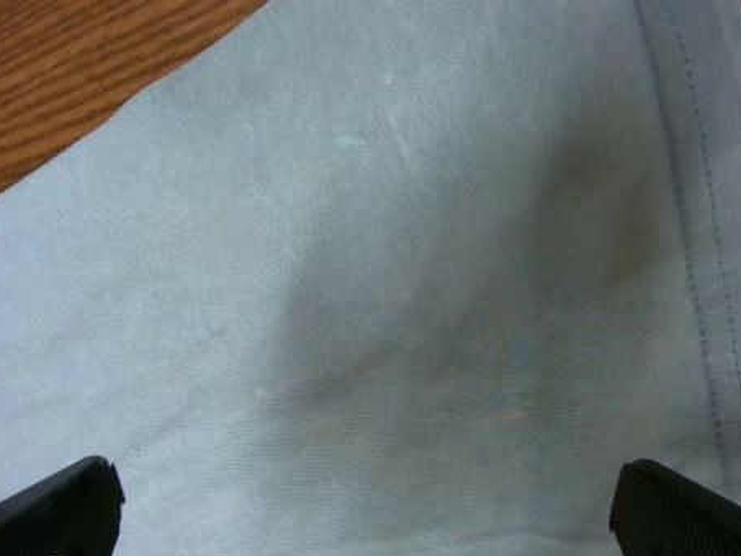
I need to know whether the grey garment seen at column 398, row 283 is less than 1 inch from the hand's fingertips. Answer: no
